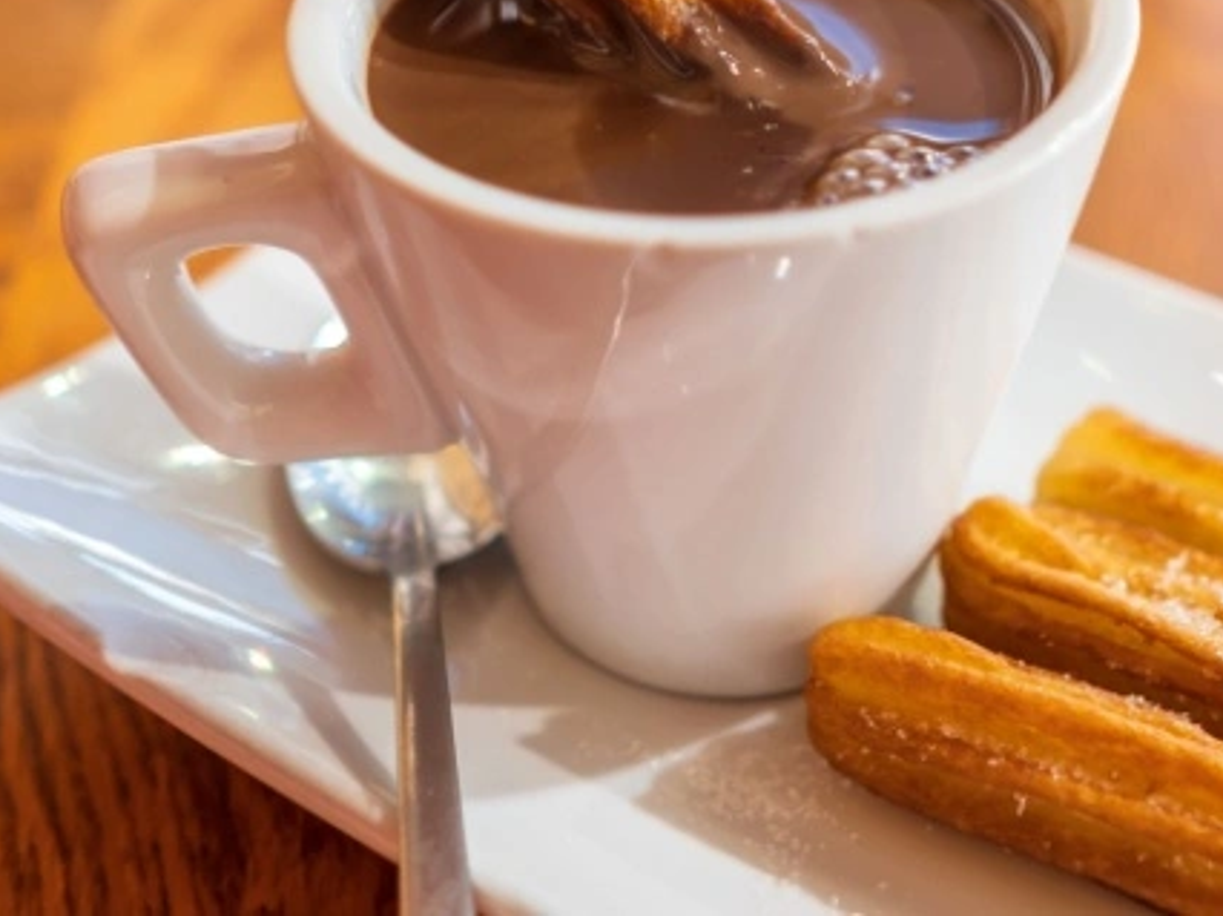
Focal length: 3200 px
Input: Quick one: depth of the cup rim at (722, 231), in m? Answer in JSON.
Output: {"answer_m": 0.298}
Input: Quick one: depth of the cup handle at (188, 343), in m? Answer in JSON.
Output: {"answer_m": 0.341}
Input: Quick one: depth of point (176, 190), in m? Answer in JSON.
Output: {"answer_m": 0.328}
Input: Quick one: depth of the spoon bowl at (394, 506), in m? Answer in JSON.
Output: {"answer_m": 0.358}
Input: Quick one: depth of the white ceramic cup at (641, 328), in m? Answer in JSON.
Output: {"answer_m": 0.305}
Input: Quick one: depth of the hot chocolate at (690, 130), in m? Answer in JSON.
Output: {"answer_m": 0.329}
